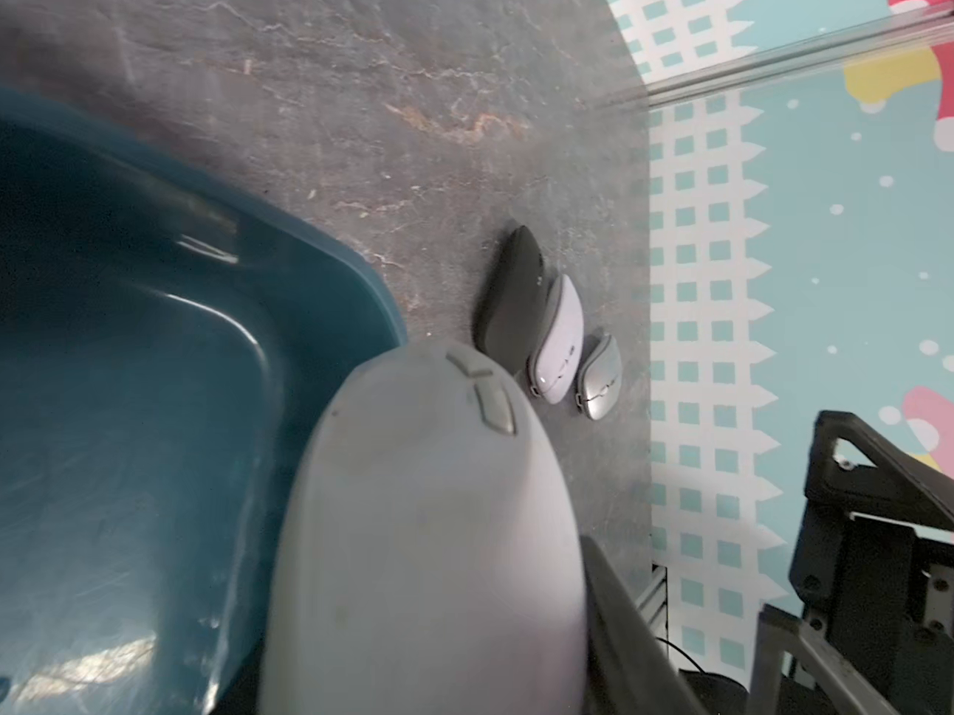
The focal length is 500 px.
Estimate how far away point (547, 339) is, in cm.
39.2
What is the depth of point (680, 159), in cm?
85.9
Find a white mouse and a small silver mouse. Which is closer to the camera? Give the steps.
White mouse: at (553, 364), depth ≈ 39.3 cm
Small silver mouse: at (597, 376), depth ≈ 48.7 cm
Depths: 39.3 < 48.7
Answer: white mouse
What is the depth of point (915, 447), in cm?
61.7
